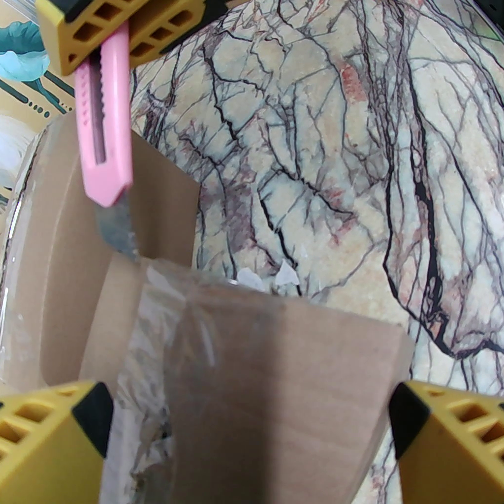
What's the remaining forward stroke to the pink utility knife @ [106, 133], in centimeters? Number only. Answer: 5.8
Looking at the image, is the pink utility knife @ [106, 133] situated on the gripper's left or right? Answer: left
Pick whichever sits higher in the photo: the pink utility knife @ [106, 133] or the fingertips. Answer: the pink utility knife @ [106, 133]
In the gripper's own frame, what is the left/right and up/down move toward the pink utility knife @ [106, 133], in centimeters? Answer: 4.7 to the left / 6.9 up
